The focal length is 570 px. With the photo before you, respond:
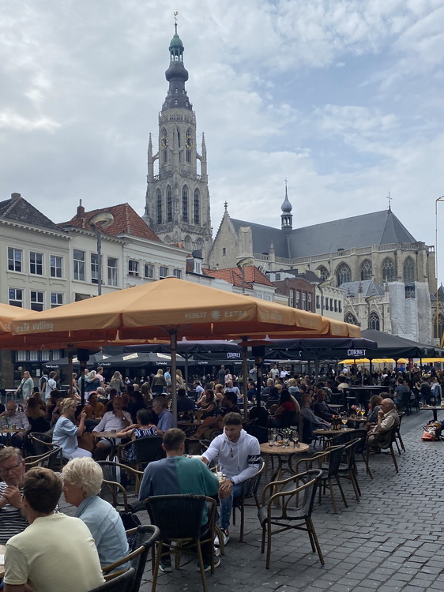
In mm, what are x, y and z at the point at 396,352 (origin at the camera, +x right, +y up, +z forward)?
(6079, -1979, 19868)

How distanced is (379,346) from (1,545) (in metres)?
15.9

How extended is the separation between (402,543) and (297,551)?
1.13m

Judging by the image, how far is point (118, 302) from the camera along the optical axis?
7.76 m

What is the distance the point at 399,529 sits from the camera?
6.32 m

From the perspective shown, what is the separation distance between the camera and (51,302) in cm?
3664

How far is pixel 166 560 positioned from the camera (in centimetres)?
526

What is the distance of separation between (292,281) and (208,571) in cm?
6638

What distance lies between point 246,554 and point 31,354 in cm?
3270

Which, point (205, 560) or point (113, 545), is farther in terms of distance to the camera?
point (205, 560)

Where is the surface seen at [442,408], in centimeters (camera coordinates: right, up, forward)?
(705, -361, 1812)

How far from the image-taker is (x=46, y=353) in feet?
122

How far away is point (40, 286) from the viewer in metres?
36.0

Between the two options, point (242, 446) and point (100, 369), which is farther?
point (100, 369)

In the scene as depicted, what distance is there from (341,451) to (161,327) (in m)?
3.49

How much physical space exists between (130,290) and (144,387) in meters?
4.78

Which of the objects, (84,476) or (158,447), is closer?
(84,476)

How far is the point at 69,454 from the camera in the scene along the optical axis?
7.86 metres

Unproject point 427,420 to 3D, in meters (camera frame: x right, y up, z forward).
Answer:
(7.15, -4.33, 19.64)

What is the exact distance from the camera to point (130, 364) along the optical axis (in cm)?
2193

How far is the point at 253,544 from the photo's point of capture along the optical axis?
587 cm

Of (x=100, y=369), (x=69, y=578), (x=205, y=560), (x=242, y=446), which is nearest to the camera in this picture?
(x=69, y=578)

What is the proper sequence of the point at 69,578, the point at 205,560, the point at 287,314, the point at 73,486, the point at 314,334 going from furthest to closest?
the point at 314,334 > the point at 287,314 > the point at 205,560 > the point at 73,486 > the point at 69,578
